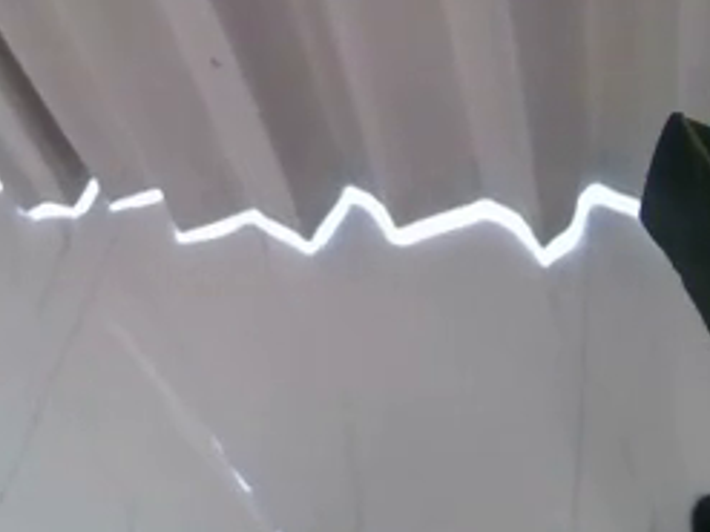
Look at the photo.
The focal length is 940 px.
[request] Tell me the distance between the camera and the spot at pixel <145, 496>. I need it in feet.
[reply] 3.9 feet.
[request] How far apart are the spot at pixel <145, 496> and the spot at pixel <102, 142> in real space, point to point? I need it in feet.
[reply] 1.7 feet.
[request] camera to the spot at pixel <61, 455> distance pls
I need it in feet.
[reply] 4.1 feet.
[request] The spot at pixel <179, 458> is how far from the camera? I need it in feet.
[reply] 4.0 feet.
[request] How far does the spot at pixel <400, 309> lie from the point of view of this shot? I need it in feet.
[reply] 4.2 feet.
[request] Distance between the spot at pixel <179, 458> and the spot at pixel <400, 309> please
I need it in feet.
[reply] 1.2 feet.
